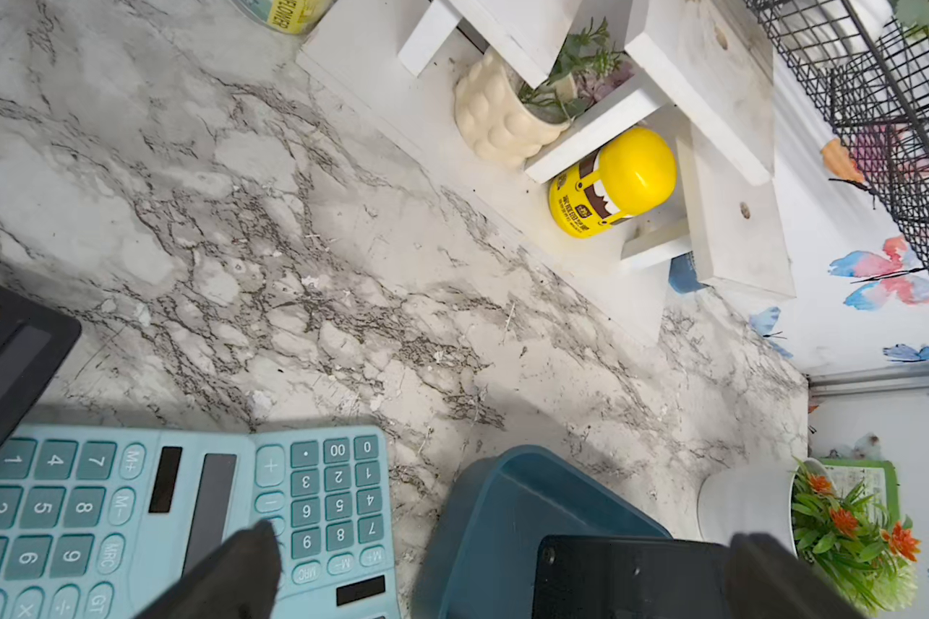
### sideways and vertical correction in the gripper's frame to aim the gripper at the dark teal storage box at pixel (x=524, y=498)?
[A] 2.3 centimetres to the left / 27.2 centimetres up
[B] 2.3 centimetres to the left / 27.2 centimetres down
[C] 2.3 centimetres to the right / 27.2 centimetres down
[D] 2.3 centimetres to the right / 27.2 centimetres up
C

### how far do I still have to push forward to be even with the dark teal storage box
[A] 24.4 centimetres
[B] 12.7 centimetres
A

